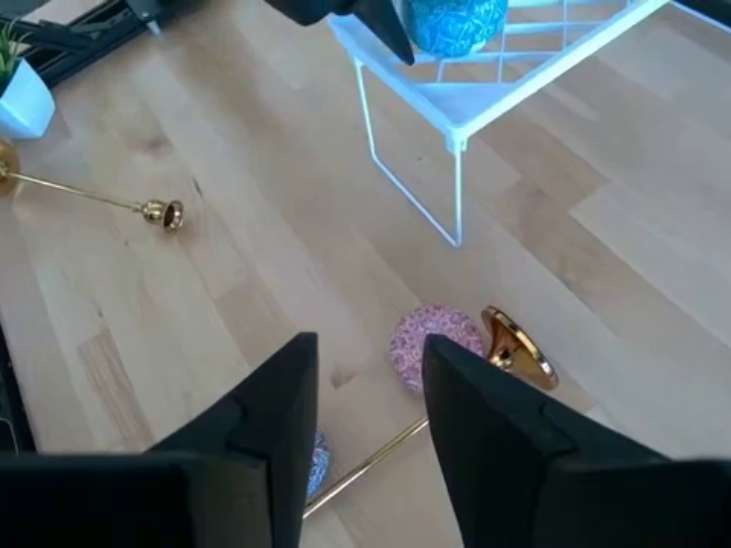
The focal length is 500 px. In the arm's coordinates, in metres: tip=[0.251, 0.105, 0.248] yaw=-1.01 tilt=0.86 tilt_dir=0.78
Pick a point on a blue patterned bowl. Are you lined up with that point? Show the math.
Blue patterned bowl: pixel (451, 25)
Going straight down, the gripper lands at: (439, 469)
Error right in the picture: about 0.036 m
Error up in the picture: about 0.222 m
Picture right, in the arm's axes = (cos(yaw), sin(yaw)) = (cos(-1.01), sin(-1.01)) = (0.532, -0.847)
Picture up, in the arm's axes = (-sin(yaw), cos(yaw)) = (0.847, 0.532)
Move = error right * picture right + error up * picture up = 0.036 * (0.532, -0.847) + 0.222 * (0.847, 0.532) = (0.207, 0.088) m
Goal = tip + move = (0.251, 0.105) + (0.207, 0.088) = (0.458, 0.193) m
Length of the move = sqrt(0.207^2 + 0.088^2) = 0.225 m
Lined up (within 0.02 m)? 0.225 >= 0.02, so no
